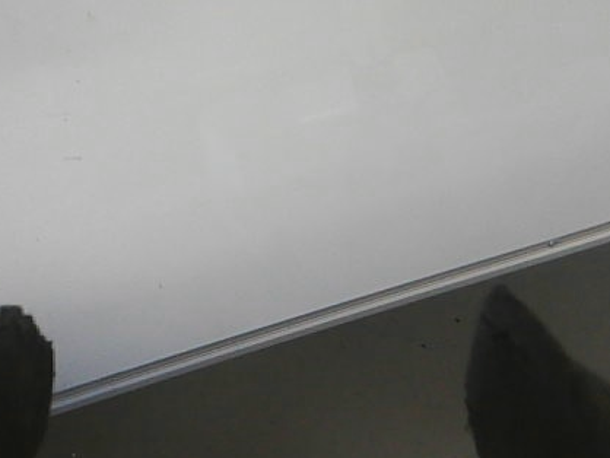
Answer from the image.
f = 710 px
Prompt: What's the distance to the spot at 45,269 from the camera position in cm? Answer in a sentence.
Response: The depth is 37.7 centimeters.

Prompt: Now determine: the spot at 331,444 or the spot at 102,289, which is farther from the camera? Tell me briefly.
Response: Looks like the spot at 331,444.

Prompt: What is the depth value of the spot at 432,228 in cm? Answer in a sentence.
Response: It's about 44.1 centimeters away.

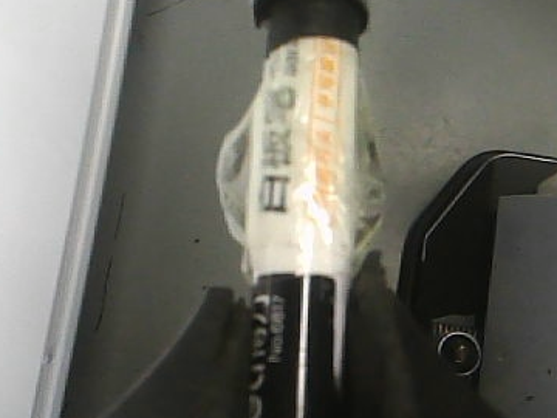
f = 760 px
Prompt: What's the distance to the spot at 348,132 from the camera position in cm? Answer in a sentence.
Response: The depth is 12.4 centimeters.

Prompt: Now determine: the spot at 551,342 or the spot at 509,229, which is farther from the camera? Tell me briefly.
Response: Looks like the spot at 509,229.

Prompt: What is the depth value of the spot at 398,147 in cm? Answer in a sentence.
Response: It's about 109.4 centimeters away.

